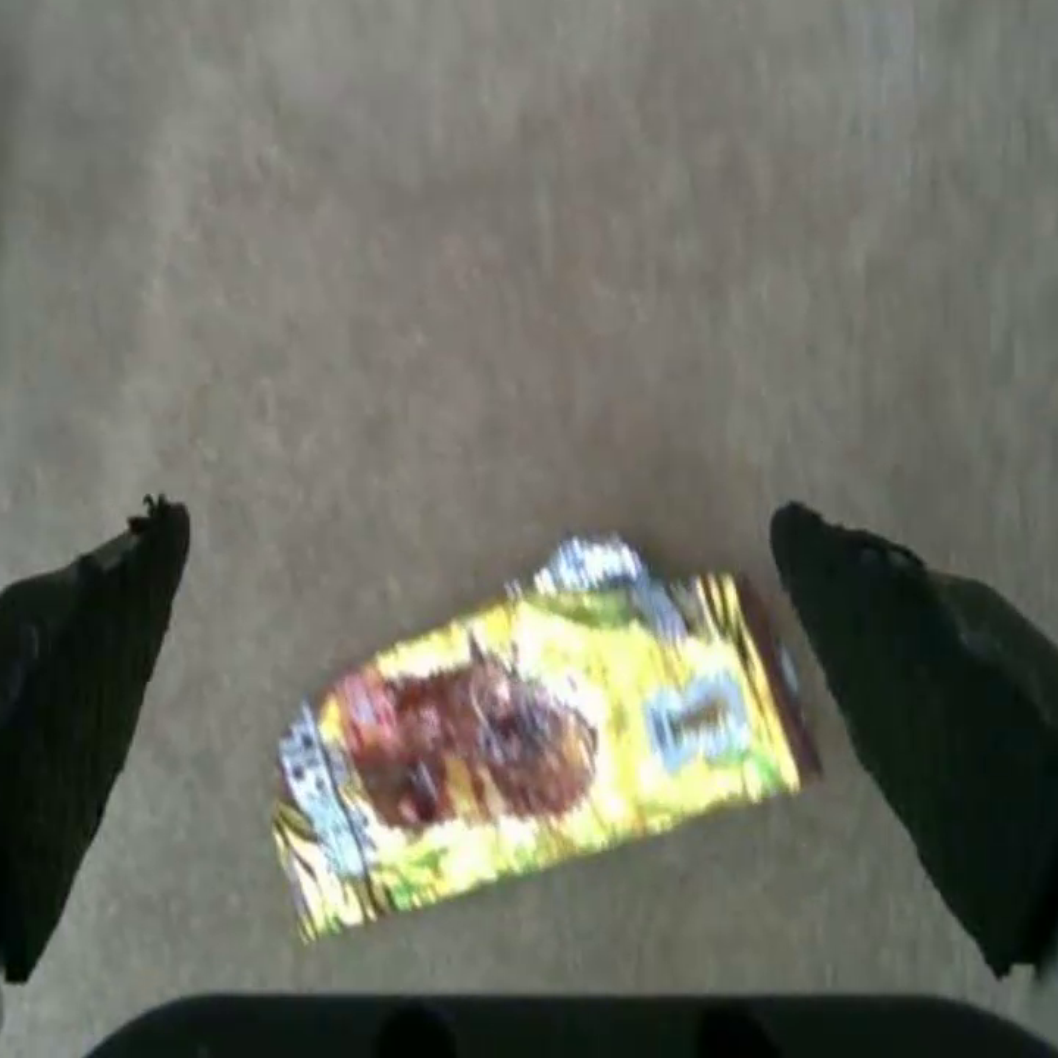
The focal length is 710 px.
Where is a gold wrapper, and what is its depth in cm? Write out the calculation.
Pixel: (553, 729)
Edge pixels: (275, 811), (775, 656)
Size in pixels = √((775 − 275)² + (811 − 656)²) = 523 px
Physical size ≈ 18.9 cm
Depth = focal length × physical size ÷ size in pixels = 710 × 18.9 ÷ 523 = 25.7 cm
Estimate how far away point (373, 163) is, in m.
0.308
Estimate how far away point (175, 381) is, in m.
0.354
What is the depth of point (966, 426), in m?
0.214
